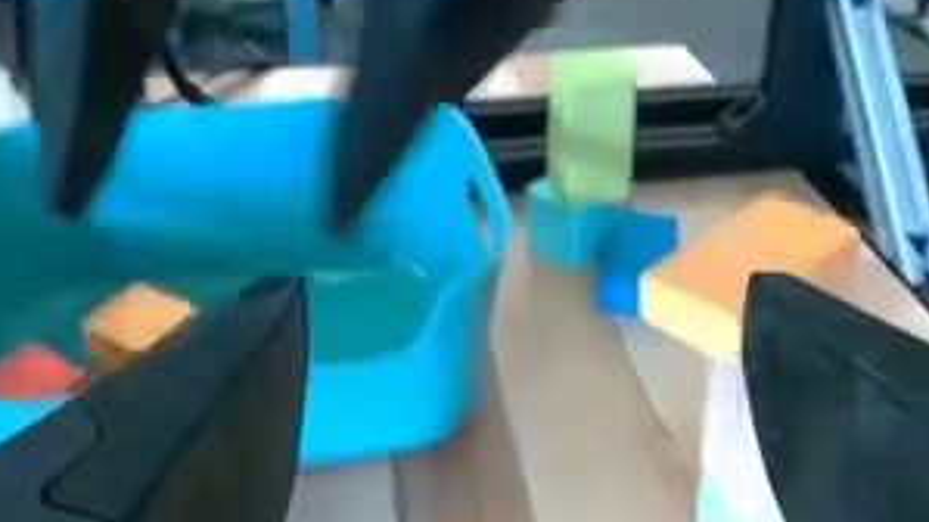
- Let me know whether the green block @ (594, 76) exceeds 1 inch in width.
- Yes.
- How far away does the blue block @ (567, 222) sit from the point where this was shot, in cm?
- Approx. 44.8 centimeters.
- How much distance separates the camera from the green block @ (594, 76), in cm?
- Approx. 42.1 centimeters.
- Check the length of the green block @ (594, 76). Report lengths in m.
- Approx. 0.065 meters.
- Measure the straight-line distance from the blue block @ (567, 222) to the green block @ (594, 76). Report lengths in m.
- Approx. 0.069 meters.
